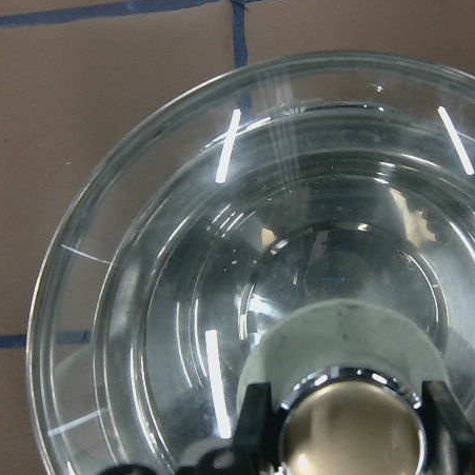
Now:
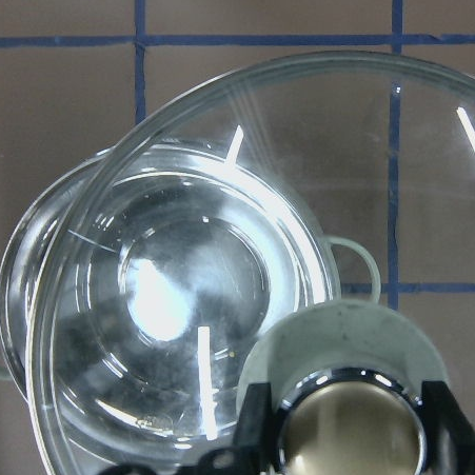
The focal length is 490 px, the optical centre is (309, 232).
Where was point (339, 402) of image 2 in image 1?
moved
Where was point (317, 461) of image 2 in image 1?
moved
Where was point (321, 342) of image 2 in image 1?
moved
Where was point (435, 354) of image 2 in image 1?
moved
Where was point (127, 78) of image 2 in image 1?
[224, 46]
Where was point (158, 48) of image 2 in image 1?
[262, 4]
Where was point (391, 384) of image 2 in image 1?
moved
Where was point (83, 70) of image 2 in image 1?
[167, 40]
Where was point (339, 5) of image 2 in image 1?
out of view
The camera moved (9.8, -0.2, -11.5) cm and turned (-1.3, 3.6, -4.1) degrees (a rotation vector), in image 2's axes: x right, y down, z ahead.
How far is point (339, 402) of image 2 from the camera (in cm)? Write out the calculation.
Match in image 1: it moved, so can't triangulate
Depth by eye ≈ 13.4 cm
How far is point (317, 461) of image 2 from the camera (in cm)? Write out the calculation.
Match in image 1: it moved, so can't triangulate
Depth by eye ≈ 13.3 cm
